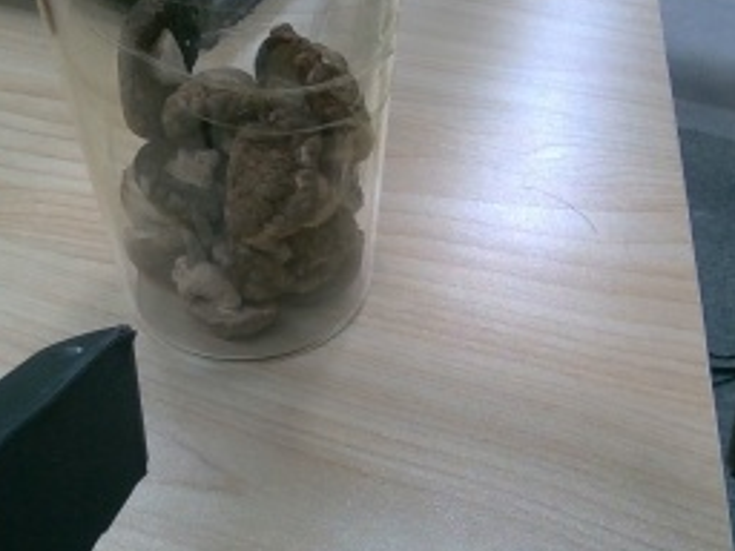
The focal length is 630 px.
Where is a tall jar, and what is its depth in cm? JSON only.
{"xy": [225, 58], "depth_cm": 10.2}
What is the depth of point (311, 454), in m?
0.134
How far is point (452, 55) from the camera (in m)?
0.272
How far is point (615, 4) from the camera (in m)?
0.333
